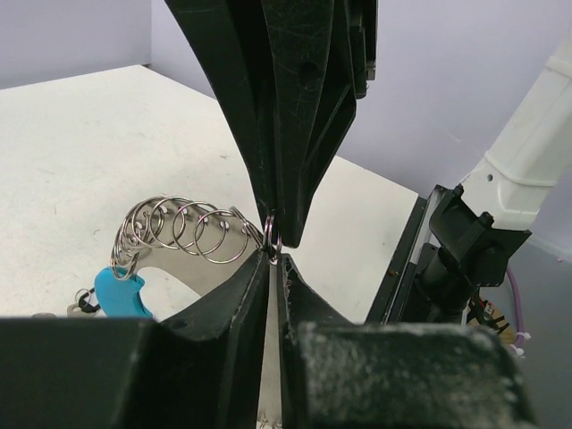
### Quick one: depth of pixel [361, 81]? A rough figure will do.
Roughly 164 mm.

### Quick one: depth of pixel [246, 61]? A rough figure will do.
Roughly 121 mm.

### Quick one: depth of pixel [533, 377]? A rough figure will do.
Roughly 394 mm.

